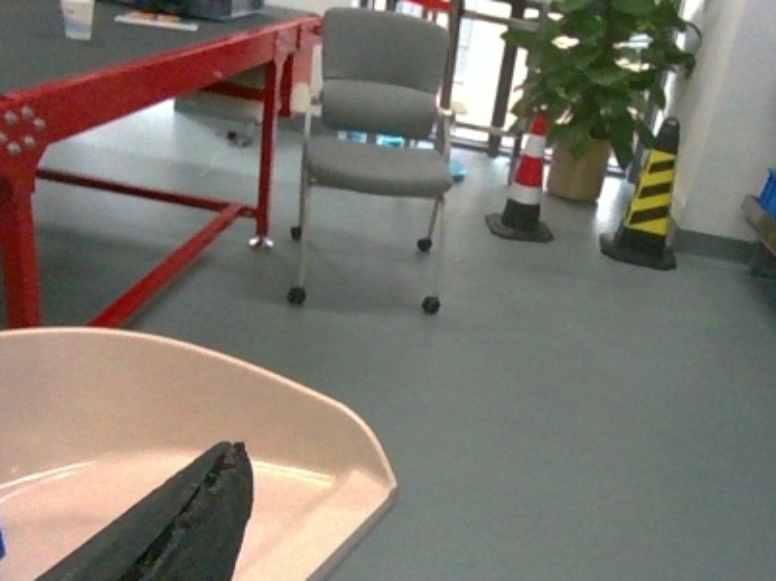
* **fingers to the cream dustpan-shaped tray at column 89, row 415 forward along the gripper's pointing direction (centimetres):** 17.2
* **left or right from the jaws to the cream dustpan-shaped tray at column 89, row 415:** left
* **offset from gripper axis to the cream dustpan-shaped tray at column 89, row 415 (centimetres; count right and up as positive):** -18.2, -13.6
